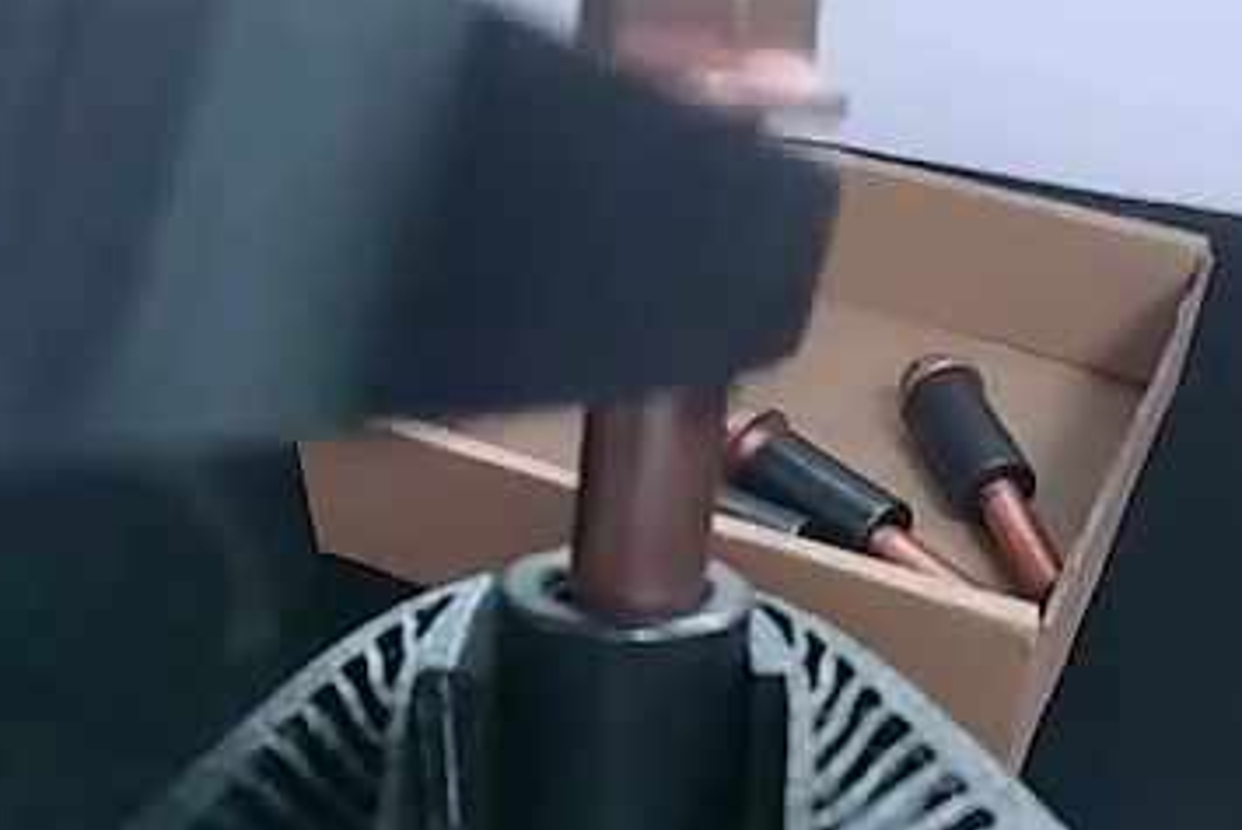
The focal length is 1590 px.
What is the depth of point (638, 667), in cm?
11.6
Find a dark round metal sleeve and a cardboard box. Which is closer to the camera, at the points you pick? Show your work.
Dark round metal sleeve: pixel (621, 719), depth ≈ 11.7 cm
Cardboard box: pixel (1065, 299), depth ≈ 39.2 cm
Depths: 11.7 < 39.2
Closer: dark round metal sleeve
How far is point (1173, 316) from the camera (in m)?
0.381
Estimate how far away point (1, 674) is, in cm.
31.9
